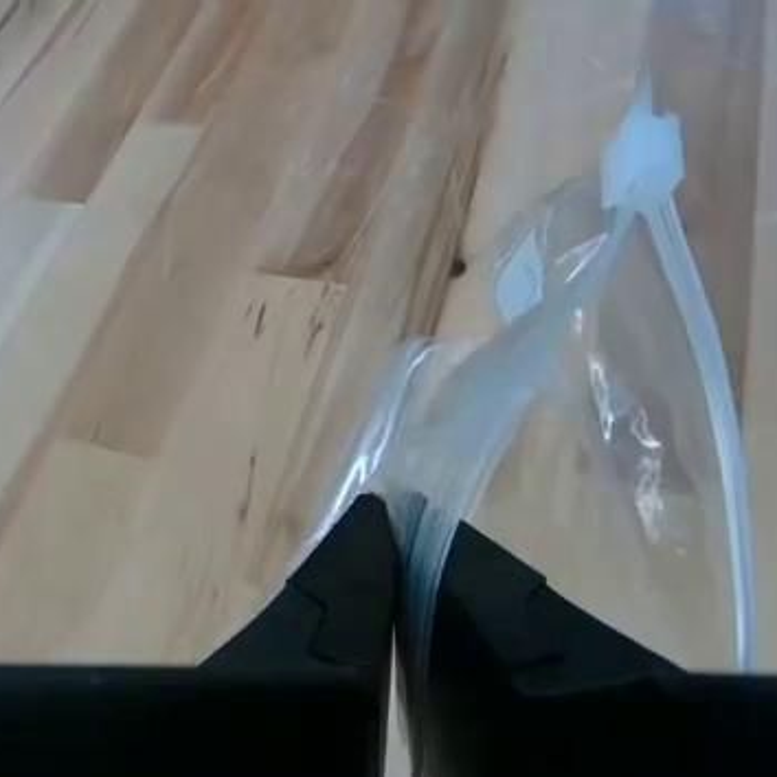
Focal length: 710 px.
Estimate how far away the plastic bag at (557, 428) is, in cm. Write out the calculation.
Physical span ≈ 12.0 cm
Opposite edges: (347, 471), (730, 394)
Span in the image = sqrt((730 - 347)^2 + (471 - 394)^2) = 391 px
Distance from the camera = focal length * physical span / span in the image = 710 * 12.0 / 391 = 21.8 cm
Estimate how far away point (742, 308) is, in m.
0.230
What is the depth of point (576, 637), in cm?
6.2
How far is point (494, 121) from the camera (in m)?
0.295
